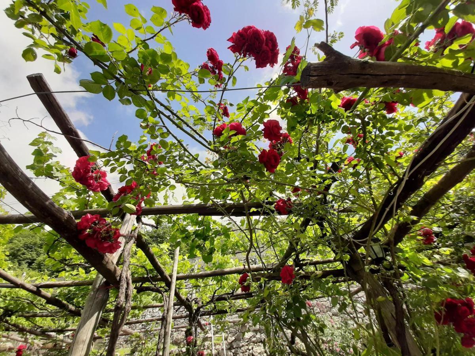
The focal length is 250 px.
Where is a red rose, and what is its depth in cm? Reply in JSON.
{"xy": [367, 40], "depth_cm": 77.2}
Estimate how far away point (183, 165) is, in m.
1.343
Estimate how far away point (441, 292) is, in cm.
98.6
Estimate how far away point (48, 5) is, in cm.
80.2
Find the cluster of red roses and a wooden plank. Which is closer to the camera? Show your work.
Cluster of red roses: at (293, 72), depth ≈ 98.0 cm
Wooden plank: at (61, 119), depth ≈ 134.0 cm
Compare the depths: 98.0 < 134.0
Closer to the camera: cluster of red roses
